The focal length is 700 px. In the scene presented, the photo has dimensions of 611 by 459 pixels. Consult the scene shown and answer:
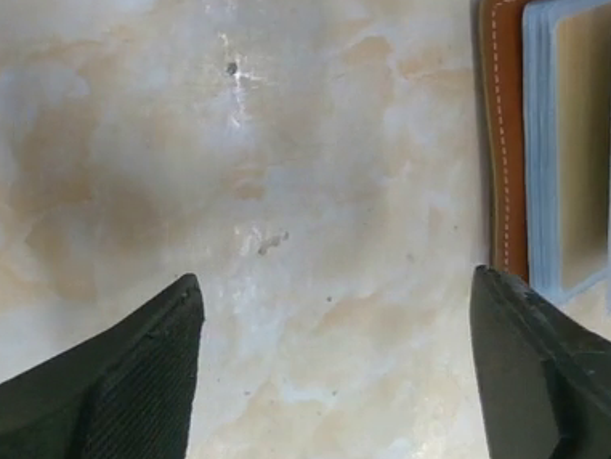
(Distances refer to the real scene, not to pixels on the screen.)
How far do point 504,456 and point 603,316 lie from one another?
0.163 m

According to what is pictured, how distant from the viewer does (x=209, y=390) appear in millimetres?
179

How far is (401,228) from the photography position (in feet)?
0.633

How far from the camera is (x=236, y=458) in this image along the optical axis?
19.0 centimetres

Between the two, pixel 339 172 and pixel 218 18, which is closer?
pixel 218 18

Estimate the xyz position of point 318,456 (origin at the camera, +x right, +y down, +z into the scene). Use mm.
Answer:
(4, 66, 204)

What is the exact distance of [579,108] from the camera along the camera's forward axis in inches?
7.59

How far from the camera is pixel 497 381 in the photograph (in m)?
0.113

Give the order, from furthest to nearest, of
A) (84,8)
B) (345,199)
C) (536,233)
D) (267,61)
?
(536,233), (345,199), (267,61), (84,8)

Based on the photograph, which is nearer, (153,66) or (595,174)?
(153,66)

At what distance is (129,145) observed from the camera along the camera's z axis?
0.150 metres

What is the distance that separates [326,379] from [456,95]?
0.285 ft

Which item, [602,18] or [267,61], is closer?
[267,61]

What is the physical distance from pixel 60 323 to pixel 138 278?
1.9 centimetres

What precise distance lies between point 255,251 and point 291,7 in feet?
0.193

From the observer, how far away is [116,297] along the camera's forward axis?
0.522 feet

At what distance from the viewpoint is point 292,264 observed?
7.05 inches

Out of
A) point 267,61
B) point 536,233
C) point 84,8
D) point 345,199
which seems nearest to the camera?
point 84,8

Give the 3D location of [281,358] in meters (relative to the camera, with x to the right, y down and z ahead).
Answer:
(-0.006, 0.034, 0.186)

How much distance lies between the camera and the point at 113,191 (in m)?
0.151

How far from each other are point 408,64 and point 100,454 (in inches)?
4.91

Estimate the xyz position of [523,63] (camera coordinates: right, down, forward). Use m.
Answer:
(0.060, -0.045, 0.184)

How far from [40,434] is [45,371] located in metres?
0.024
